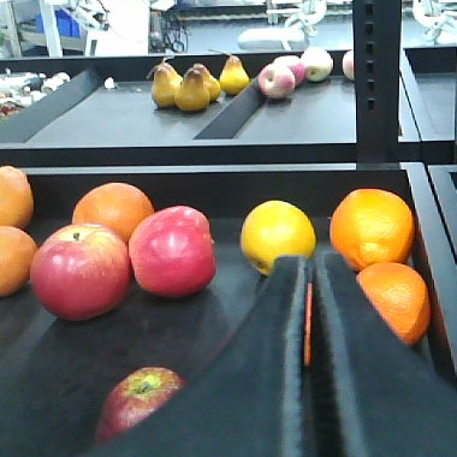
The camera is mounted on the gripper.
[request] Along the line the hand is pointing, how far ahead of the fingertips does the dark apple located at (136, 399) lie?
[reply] 205 millimeters
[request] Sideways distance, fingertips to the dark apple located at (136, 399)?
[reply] left 110 millimeters
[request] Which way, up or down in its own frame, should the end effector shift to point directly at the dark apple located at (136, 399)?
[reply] down
